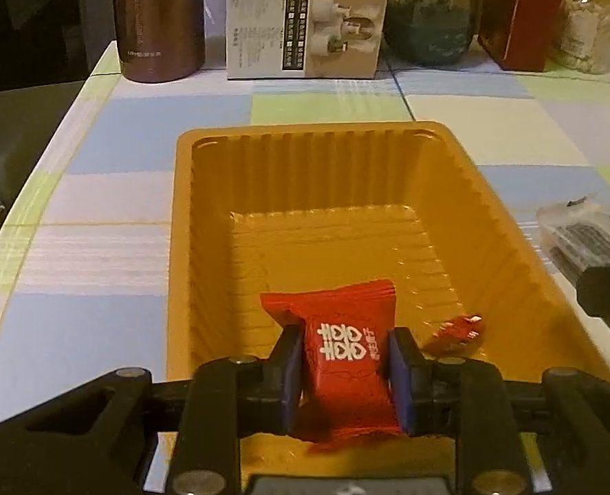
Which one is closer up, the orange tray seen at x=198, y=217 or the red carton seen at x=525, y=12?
the orange tray
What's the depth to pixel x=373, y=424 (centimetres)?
approx. 13.7cm
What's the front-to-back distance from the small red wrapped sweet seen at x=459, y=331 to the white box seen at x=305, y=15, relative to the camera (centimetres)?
approx. 23.8cm
